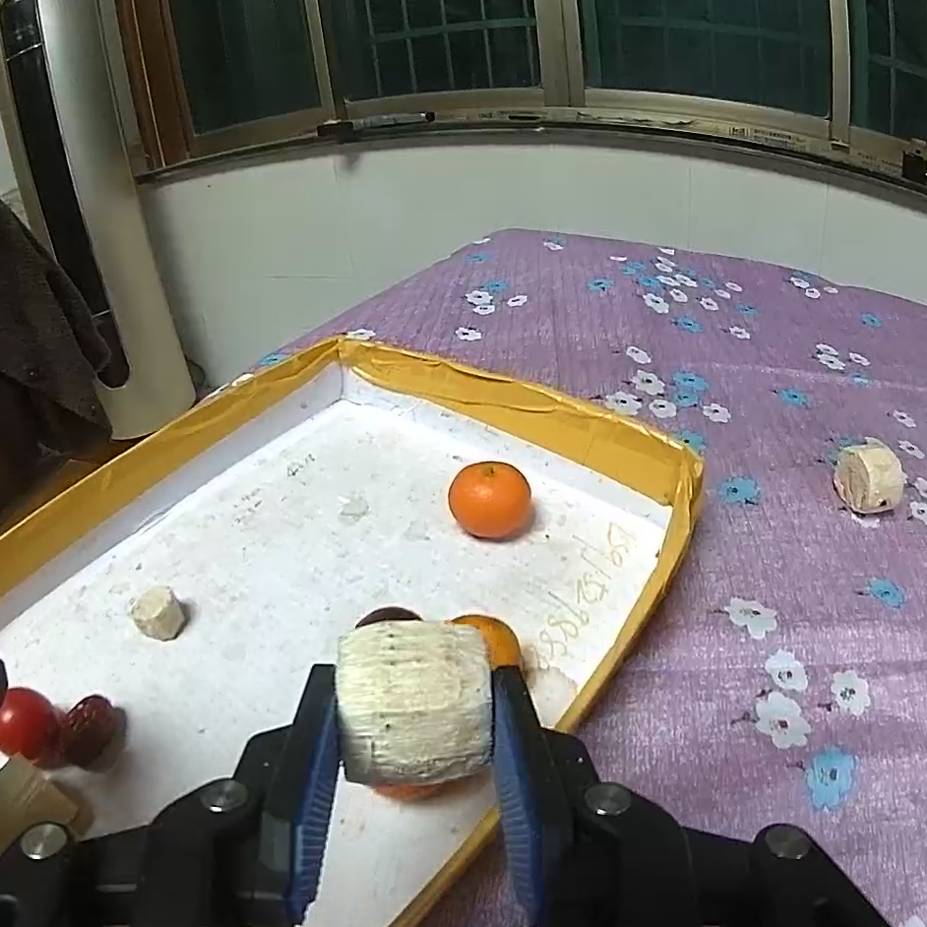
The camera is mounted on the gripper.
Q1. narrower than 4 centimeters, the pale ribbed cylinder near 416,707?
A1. yes

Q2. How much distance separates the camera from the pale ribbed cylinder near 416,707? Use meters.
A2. 0.099 meters

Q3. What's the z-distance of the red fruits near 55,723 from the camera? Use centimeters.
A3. 18.2 centimeters

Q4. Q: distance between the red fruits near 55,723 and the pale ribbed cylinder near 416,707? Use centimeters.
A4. 15.8 centimeters

